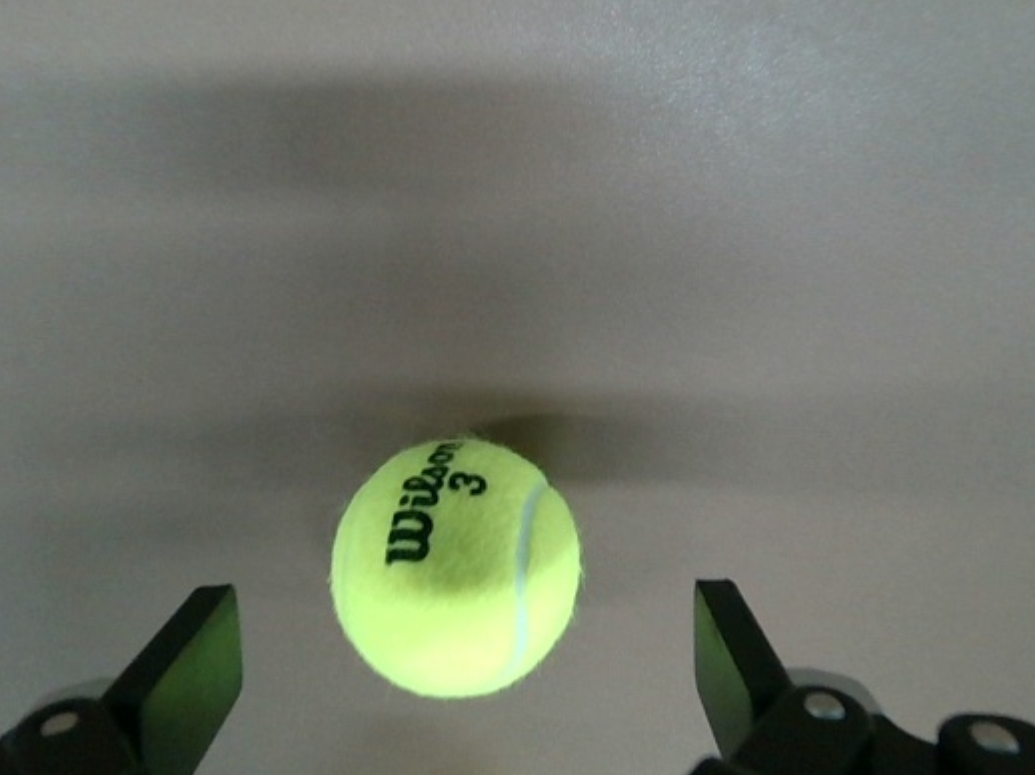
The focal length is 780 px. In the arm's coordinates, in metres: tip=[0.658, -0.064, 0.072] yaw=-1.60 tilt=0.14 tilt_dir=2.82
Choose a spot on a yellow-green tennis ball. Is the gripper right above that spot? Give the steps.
Yellow-green tennis ball: pixel (456, 568)
Where the gripper would land: (477, 529)
Error right in the image ~ -0.005 m
Error up in the image ~ -0.007 m
Image right, in the arm's axes = (cos(yaw), sin(yaw)) = (cos(-1.60), sin(-1.60)) = (-0.029, -1.000)
Image up, in the arm's axes = (-sin(yaw), cos(yaw)) = (1.000, -0.029)
Move = error right * image right + error up * image up = -0.005 * (-0.029, -1.000) + (-0.007) * (1.000, -0.029) = (-0.007, 0.005) m
Target = tip + move = (0.658, -0.064) + (-0.007, 0.005) = (0.651, -0.059) m
Distance to move = sqrt((-0.007)**2 + 0.005**2) = 0.009 m
Lined up (within 0.02 m)? 0.009 < 0.02, so yes
